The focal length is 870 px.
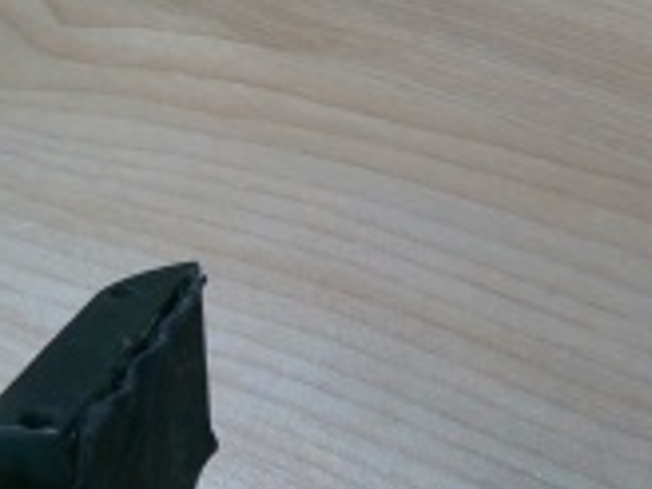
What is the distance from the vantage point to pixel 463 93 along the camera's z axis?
197mm

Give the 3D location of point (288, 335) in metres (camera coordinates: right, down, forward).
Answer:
(-0.007, 0.018, 0.166)

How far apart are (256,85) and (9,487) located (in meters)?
0.150

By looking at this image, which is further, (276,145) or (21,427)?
(276,145)

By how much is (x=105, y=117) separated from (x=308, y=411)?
9.1 cm

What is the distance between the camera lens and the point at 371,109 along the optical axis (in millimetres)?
198

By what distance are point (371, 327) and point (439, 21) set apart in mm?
87

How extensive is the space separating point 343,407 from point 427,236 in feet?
0.133

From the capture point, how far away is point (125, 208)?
0.622 ft

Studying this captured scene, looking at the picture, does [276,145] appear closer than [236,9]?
Yes

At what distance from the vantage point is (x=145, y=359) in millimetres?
80

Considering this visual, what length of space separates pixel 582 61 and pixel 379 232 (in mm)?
67

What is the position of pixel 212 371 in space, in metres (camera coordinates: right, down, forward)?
(-0.021, 0.024, 0.164)

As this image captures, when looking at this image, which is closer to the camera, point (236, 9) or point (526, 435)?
point (526, 435)

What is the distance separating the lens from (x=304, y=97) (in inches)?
7.98

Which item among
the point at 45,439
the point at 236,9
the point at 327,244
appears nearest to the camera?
the point at 45,439

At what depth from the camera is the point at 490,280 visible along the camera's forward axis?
16.8 cm

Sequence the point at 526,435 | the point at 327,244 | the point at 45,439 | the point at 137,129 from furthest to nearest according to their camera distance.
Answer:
the point at 137,129 → the point at 327,244 → the point at 526,435 → the point at 45,439

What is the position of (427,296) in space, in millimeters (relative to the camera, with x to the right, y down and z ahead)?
(20, 10, 167)

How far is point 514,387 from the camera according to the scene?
15.4cm

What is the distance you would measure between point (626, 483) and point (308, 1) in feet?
0.463

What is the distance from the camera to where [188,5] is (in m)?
0.226

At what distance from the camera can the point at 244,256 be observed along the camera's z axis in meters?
0.178
